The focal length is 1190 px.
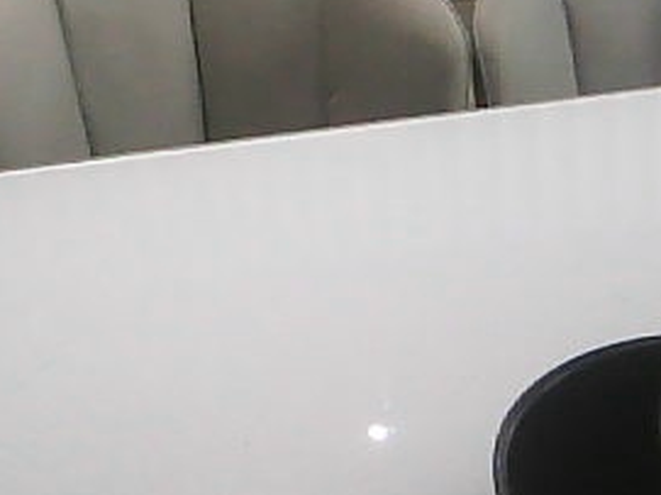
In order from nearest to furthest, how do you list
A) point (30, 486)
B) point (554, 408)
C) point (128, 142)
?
point (554, 408), point (30, 486), point (128, 142)

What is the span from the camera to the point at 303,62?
118.6cm

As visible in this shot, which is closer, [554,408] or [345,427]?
[554,408]

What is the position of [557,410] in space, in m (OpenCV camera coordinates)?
(0.086, 0.061, 0.472)

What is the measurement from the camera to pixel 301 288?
0.722 meters

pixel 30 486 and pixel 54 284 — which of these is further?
pixel 54 284

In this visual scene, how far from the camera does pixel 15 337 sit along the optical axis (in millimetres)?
697

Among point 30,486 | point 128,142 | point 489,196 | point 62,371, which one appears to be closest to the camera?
point 30,486

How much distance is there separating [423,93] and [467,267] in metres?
0.435

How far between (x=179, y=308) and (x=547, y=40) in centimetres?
61.3

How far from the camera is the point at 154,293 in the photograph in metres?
0.731

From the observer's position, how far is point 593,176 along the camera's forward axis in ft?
2.717

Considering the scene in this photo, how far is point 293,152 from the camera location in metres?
0.904

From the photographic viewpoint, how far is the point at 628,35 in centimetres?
123.8

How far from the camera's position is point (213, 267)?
2.472 feet

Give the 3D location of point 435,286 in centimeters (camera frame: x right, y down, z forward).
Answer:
(6.1, 2.2, 71.3)

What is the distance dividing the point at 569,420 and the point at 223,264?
32.4cm

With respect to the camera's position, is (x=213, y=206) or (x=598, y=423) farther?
(x=213, y=206)

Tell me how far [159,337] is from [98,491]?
13.1cm

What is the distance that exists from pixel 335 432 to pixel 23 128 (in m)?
0.602

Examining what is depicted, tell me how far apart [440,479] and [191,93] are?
72.5cm

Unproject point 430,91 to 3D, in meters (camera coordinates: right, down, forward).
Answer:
(0.096, -0.148, 1.133)

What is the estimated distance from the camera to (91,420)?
0.621m
